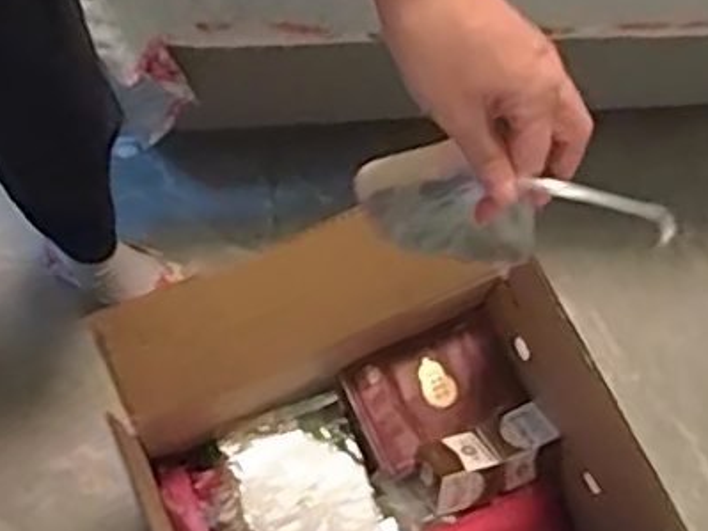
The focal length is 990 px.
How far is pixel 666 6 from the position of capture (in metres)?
0.870

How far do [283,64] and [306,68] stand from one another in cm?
2.2

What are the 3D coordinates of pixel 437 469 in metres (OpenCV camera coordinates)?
(0.072, 0.182, 0.895)

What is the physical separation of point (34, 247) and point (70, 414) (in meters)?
0.211

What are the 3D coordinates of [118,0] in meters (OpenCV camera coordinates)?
(-0.198, -0.221, 0.816)

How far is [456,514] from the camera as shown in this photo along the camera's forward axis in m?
0.898

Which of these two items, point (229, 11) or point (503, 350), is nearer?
point (229, 11)

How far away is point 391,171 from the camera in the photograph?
0.520 metres

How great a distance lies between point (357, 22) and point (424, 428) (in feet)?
1.212

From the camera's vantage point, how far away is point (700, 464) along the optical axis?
109.8cm

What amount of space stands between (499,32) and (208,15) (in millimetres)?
495

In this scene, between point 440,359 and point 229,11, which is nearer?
point 229,11

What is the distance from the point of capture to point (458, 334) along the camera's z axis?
955mm

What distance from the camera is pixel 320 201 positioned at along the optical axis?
118.6 cm

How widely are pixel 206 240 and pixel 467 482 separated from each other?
0.440 metres

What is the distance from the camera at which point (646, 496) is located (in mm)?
755

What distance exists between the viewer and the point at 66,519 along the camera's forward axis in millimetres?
1020

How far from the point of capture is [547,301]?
29.47 inches

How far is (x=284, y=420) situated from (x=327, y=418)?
40 millimetres

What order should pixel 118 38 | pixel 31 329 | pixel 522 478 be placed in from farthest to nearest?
pixel 31 329 > pixel 522 478 > pixel 118 38

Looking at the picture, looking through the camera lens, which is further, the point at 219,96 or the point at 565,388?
the point at 219,96

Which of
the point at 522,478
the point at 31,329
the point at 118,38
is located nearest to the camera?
the point at 118,38

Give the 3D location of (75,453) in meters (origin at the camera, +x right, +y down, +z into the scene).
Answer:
(-0.300, 0.202, 1.039)
